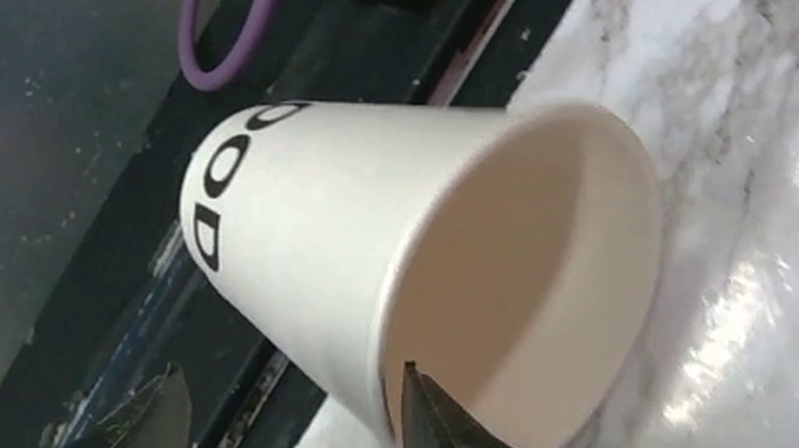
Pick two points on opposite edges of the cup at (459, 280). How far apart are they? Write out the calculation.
Actual span ≈ 11.5 cm
Opposite edges: (208, 279), (655, 282)
Apparent span = √((655 − 208)² + (282 − 279)²) = 447 px
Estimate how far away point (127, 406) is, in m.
0.128
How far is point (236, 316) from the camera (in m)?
0.281
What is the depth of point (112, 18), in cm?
39.4
